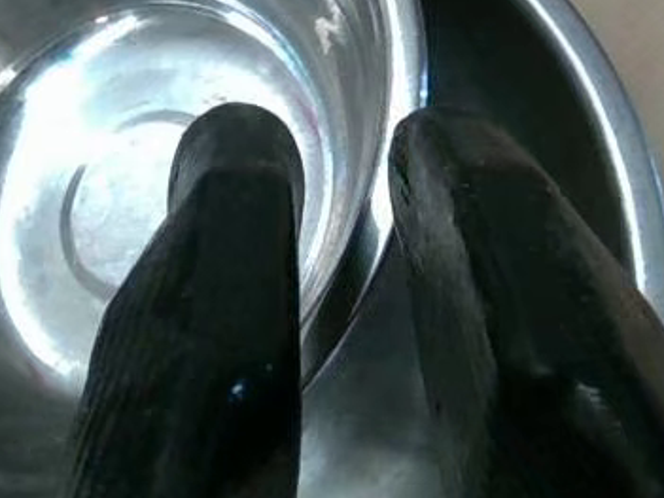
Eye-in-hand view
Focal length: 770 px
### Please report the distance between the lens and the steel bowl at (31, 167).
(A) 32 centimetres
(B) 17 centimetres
(B) 17 centimetres

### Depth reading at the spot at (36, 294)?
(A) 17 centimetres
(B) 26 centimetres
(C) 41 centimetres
(A) 17 centimetres

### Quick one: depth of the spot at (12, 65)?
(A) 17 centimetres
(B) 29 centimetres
(A) 17 centimetres

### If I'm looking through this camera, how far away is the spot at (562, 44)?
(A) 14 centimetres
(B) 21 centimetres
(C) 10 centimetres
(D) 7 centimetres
(A) 14 centimetres

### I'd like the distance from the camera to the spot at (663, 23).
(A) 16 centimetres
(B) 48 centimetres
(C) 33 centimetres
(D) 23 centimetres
(A) 16 centimetres

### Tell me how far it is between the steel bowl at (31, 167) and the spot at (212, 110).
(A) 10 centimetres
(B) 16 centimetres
(A) 10 centimetres

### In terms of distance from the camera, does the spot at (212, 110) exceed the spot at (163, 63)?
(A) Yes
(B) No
(B) No

